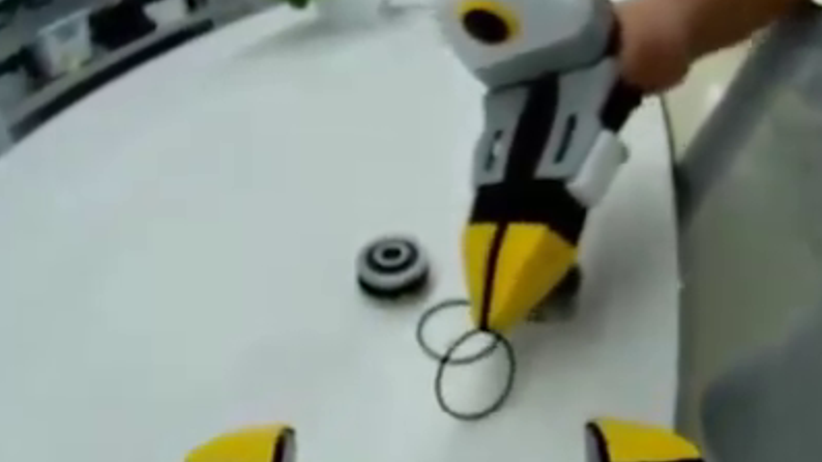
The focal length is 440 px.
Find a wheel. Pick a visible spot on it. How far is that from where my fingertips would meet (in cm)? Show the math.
Where the fingertips would meet: at (444, 431), depth ≈ 11.6 cm
Wheel: at (394, 266), depth ≈ 24.7 cm
Forward = object depth - fingertip depth = 24.7 - 11.6 = 13.1 cm
Right of the fingertips ≈ -2.5 cm
Down from the fingertips ≈ -3.5 cm
Straight-line distance = √(forward² + right² + down²) = √(13.1² + (-2.5)² + (-3.5)²) = 13.8 cm
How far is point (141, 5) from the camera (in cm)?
186.5
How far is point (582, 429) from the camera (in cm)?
17.9
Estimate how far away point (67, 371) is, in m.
0.209
